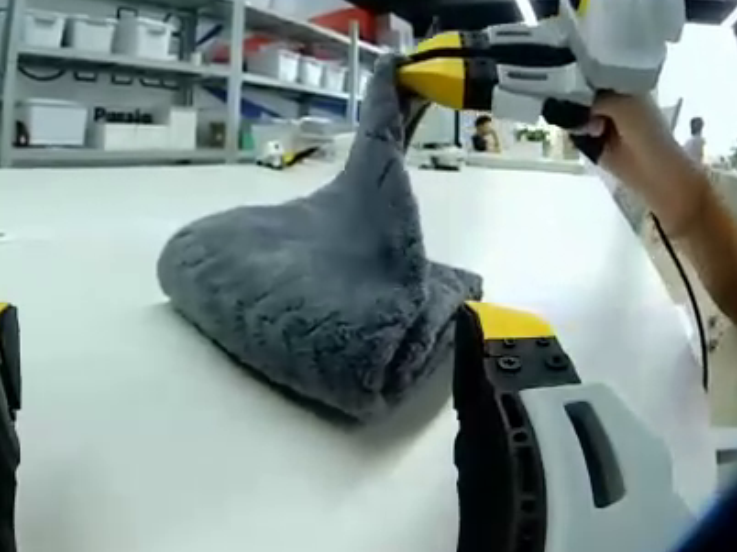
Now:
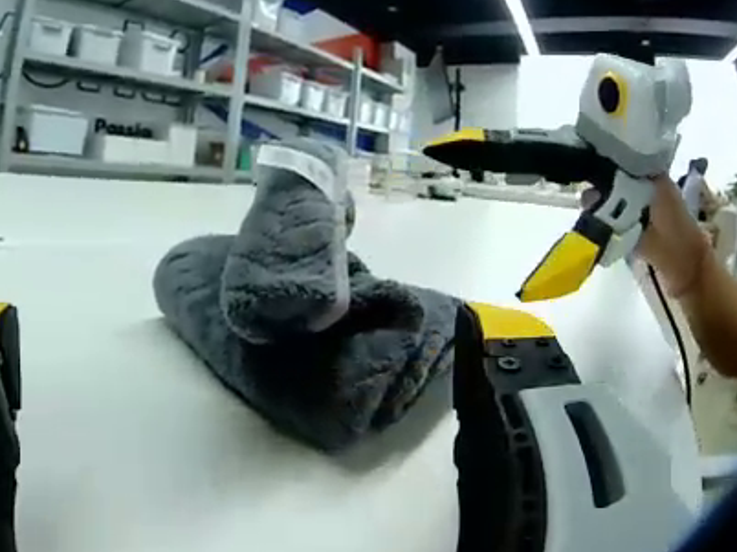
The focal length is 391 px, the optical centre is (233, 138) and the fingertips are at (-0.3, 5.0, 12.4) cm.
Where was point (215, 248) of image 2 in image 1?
[213, 226]
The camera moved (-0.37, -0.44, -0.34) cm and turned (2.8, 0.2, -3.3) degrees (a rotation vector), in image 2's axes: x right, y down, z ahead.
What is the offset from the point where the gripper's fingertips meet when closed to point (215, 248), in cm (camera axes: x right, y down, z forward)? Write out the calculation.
In image 1: (213, 226)
Lens distortion: small
Without the rotation = (213, 226) rotated by (-2.8, -0.2, 3.3) degrees = (206, 245)
Parallax in x = 206 − 215 = -9 px, too small to triangulate
Estimated depth ≈ 25.3 cm
Right of the camera ≈ -1.2 cm
Down from the camera ≈ 7.3 cm
Offset = (right, down, depth) − fingertips = (-1.2, 7.3, 25.3) − (-0.3, 5.0, 12.4) = (-0.9, 2.3, 12.9) cm
Between the fingers? no
